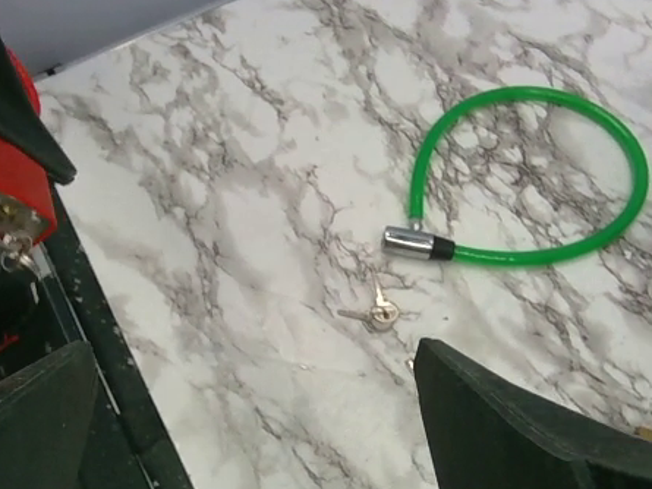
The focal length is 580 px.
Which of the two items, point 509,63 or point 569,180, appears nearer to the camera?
point 569,180

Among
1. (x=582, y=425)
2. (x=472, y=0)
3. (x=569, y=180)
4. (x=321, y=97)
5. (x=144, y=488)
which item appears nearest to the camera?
(x=582, y=425)

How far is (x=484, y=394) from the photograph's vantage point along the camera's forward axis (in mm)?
104

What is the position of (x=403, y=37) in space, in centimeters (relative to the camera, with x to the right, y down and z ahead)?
(8.1, -21.8, 62.8)

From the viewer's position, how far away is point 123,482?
398 mm

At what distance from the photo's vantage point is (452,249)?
0.480m

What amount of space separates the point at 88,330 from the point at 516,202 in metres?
0.385

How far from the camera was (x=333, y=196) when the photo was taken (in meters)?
0.525

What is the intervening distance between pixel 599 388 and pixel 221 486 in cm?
29.1

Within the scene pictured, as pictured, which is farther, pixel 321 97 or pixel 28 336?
pixel 321 97

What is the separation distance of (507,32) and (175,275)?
43.1 cm

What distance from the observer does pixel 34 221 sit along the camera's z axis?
18.9cm

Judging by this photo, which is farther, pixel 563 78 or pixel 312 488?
pixel 563 78

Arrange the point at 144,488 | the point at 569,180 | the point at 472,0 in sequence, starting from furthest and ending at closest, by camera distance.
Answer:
the point at 472,0 → the point at 569,180 → the point at 144,488

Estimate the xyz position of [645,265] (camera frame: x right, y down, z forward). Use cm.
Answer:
(26.4, 1.8, 49.6)

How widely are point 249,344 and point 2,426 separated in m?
0.366

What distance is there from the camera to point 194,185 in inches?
20.81

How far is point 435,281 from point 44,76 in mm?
473

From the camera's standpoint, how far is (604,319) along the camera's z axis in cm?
47.1

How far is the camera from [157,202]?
1.700 feet

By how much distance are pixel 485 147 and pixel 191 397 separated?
350 millimetres

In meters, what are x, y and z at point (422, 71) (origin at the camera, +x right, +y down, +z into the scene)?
(0.097, -0.175, 0.604)

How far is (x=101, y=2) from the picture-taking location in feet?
2.037
